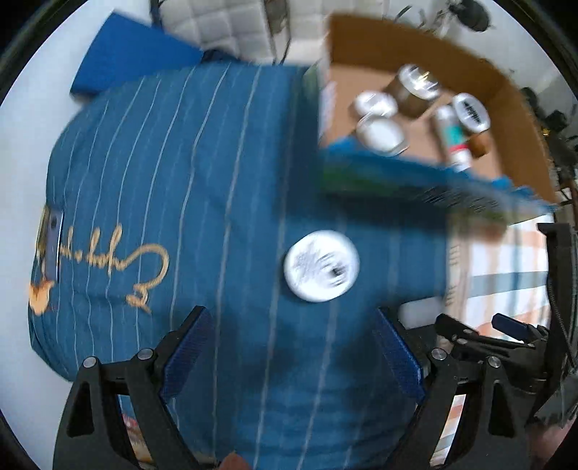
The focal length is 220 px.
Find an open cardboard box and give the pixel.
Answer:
(506, 94)

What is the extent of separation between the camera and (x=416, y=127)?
0.245 m

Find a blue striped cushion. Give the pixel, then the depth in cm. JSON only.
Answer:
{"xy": [173, 188], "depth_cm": 26.5}

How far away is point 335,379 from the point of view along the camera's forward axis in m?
0.228

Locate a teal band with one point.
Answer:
(452, 137)

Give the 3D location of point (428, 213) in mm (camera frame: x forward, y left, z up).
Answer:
(236, -172, 39)

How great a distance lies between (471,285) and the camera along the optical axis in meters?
0.222

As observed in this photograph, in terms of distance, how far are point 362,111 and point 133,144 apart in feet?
1.170

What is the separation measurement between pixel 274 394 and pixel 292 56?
504 mm

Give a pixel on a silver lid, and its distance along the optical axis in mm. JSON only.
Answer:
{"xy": [412, 90], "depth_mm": 200}

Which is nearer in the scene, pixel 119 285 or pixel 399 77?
pixel 399 77

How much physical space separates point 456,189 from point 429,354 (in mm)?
164

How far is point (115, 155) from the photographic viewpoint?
0.900ft

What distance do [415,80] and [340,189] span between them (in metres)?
0.196

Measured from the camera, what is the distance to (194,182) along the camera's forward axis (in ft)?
0.864

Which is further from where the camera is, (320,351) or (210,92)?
(210,92)

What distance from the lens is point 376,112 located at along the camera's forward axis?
0.751 ft

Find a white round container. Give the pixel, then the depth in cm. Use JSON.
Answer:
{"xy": [322, 266], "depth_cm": 21.0}

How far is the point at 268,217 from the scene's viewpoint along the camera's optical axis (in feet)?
0.827

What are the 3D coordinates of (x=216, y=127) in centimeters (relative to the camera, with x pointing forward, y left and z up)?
(26.9, 10.2, 16.4)

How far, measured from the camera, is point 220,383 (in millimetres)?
237

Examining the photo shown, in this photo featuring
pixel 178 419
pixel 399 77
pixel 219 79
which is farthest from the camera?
pixel 219 79
